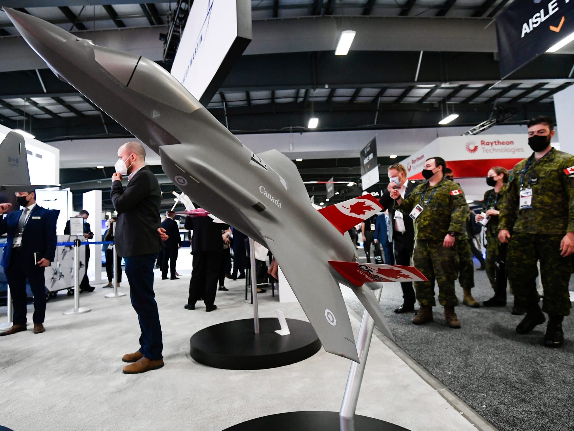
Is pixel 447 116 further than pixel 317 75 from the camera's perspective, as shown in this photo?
Yes

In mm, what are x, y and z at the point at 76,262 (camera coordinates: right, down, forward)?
(-2818, 631, 4191)

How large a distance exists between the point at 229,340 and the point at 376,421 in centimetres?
143

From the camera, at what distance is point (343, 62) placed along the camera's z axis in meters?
7.82

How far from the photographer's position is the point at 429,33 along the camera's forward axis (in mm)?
6534

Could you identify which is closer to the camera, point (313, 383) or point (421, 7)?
point (313, 383)

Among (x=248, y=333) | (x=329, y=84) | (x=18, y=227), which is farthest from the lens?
(x=329, y=84)

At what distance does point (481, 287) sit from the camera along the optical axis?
5063 mm

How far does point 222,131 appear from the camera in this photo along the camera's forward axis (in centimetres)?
130

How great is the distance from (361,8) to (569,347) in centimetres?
684

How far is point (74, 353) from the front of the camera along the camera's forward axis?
2.65m

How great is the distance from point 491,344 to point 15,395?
3.27 m

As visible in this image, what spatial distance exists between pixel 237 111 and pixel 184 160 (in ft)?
33.8

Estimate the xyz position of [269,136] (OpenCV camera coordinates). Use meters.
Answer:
(-0.62, -2.72, 10.88)

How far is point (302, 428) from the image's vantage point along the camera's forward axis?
1326 millimetres

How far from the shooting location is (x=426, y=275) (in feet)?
9.95

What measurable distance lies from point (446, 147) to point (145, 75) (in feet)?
33.0

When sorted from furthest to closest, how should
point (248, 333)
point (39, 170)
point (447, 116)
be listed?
point (447, 116)
point (39, 170)
point (248, 333)

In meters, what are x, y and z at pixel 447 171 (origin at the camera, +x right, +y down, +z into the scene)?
(2.08, -0.56, 4.11)

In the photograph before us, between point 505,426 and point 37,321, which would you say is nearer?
point 505,426

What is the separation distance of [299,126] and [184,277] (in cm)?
621

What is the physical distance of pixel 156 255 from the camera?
230 centimetres

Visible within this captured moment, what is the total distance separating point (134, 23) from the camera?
21.6 ft
